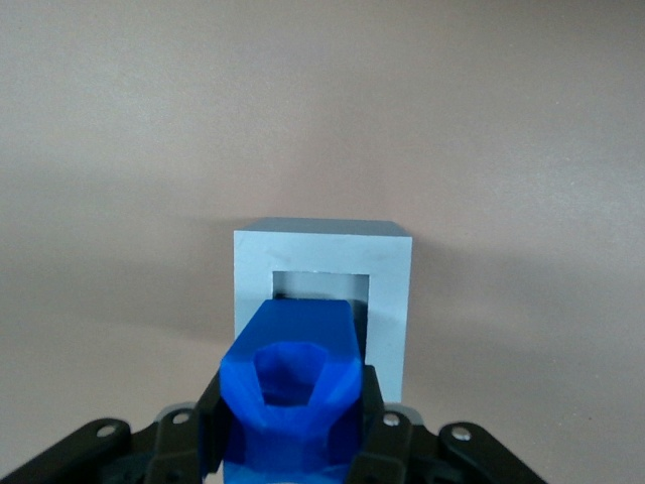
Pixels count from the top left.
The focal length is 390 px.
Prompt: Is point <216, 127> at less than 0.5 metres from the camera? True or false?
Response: true

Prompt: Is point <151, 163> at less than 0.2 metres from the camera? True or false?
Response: false

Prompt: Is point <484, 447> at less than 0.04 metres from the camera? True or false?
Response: false

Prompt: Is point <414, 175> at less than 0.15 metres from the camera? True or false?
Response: false

